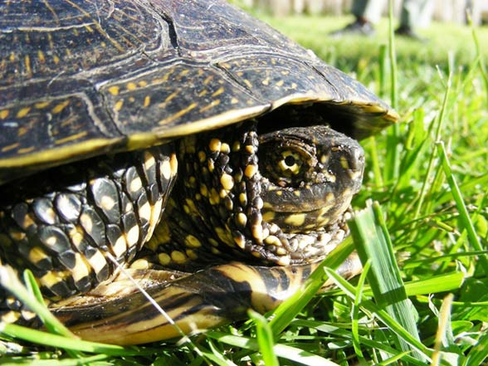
1. I want to know how far the grass blade near (383,270) is from the camera. Reply in plain English.
The camera is 199 millimetres from the grass blade near (383,270).
2. How far off is pixel (63,40) from whoever took this picture? Reply in plain English.
About 232 millimetres from the camera.
3. Need depth of pixel (70,293) from the camera. Reply in plain English.
About 223 millimetres.
4. So how far is the grass blade near (383,270) from pixel (192,195)? Reply in plain English.
Around 69 millimetres.
